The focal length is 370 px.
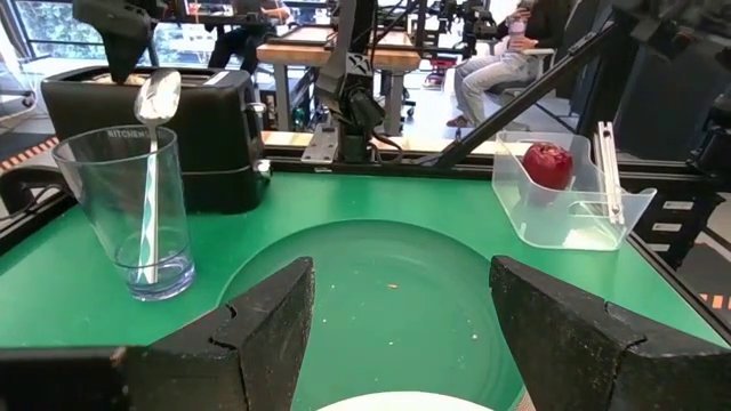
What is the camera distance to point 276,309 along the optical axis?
0.075 m

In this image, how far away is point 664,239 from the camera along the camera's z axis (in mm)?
625

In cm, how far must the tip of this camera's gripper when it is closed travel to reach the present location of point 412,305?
24.7

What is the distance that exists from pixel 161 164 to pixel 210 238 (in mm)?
153

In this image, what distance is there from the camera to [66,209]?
47.5 cm

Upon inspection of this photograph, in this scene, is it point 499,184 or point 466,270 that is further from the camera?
point 499,184

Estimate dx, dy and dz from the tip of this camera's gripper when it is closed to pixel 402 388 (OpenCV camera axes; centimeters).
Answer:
(1.5, 11.5, 16.6)

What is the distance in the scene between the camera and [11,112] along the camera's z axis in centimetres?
307.8

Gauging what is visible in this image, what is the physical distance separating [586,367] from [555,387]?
1.3 cm

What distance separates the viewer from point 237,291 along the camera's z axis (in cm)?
31.6

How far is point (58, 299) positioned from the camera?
343mm

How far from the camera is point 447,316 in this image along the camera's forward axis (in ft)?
1.089

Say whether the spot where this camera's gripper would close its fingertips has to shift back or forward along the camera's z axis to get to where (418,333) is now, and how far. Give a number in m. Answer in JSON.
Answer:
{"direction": "forward", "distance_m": 0.208}

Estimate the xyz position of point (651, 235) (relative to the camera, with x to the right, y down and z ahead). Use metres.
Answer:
(0.482, 0.045, 0.624)

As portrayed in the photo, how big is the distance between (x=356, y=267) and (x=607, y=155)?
0.405 m

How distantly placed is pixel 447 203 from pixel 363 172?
5.74 inches

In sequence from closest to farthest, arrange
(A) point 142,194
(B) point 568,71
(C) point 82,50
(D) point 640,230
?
(A) point 142,194
(B) point 568,71
(D) point 640,230
(C) point 82,50

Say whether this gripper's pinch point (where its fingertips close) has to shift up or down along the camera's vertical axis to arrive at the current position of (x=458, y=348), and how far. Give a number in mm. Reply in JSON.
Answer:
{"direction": "down", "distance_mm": 96}

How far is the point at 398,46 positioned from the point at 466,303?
1.733 m

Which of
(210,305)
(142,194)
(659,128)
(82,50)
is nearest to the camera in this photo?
(142,194)

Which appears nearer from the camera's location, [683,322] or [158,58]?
[683,322]

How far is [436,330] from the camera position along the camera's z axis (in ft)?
1.051

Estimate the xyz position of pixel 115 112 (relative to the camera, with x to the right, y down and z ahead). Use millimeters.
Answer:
(-282, -108, 408)

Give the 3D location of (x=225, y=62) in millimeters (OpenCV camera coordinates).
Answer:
(-1395, -1428, 3570)

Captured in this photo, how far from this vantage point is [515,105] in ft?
1.751

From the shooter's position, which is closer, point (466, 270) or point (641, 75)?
point (466, 270)

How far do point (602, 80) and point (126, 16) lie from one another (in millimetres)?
576
